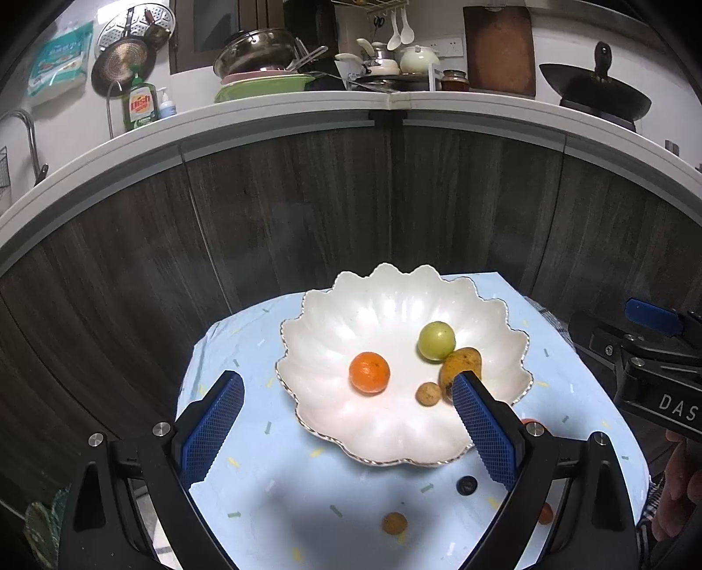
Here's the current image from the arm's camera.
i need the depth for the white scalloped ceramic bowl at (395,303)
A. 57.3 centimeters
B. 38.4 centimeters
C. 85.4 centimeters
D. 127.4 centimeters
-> B. 38.4 centimeters
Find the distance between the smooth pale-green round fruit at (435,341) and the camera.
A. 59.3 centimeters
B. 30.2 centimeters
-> B. 30.2 centimeters
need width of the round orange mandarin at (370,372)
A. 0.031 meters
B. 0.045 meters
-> B. 0.045 meters
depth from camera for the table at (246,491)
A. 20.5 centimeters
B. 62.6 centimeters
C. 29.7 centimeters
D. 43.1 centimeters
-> A. 20.5 centimeters
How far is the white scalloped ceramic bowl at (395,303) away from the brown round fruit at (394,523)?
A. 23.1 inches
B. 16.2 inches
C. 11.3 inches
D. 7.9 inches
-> C. 11.3 inches
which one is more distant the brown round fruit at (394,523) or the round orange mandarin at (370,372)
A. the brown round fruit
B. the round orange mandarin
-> B. the round orange mandarin
